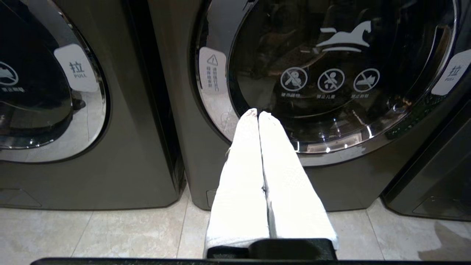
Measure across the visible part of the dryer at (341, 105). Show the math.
Real size ≈ 62.8 cm
Edge pixels: (172, 105), (453, 105)
Size in pixels = 453 − 172 = 281 px
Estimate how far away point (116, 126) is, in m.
0.59
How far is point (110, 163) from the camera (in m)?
0.68
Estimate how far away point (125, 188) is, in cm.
78.1
